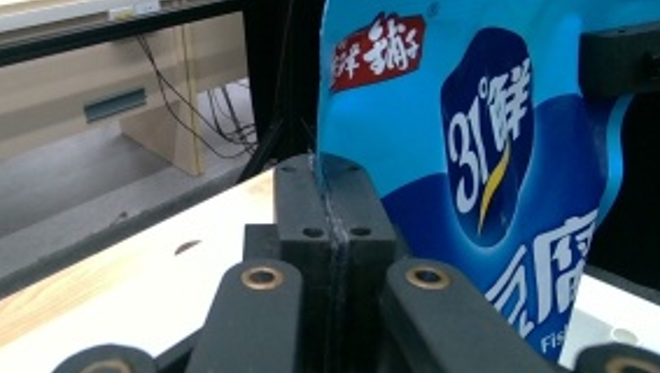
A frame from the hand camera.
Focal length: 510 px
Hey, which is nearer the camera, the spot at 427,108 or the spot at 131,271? spot at 427,108
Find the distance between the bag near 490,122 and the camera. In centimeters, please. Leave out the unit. 16.8
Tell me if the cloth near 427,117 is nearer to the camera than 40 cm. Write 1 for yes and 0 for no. no cloth visible
